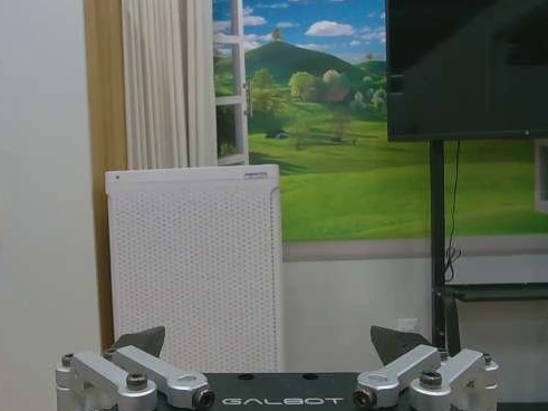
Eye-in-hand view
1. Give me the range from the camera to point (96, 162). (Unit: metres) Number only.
1.475
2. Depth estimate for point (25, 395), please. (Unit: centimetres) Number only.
143.5
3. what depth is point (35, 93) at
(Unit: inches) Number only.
56.5
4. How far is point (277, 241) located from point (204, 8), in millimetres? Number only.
1042
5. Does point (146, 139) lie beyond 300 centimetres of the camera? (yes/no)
no
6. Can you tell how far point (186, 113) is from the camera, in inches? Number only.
70.4
